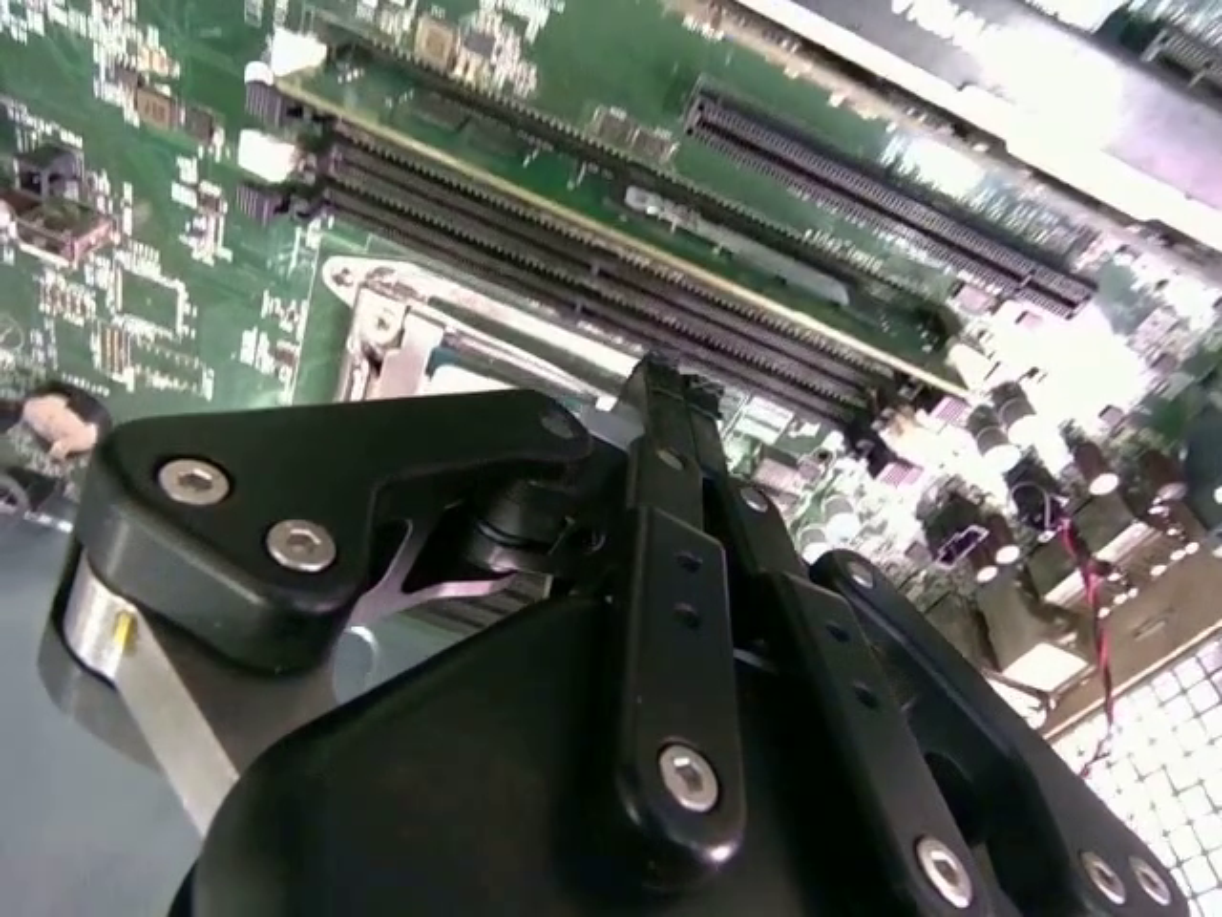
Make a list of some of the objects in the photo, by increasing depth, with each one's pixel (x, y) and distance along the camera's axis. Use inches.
1. silver metal bar: [1060, 119]; 3.1 in
2. green motherboard: [720, 155]; 6.0 in
3. white mesh panel: [1161, 774]; 6.6 in
4. red wire: [1091, 577]; 7.4 in

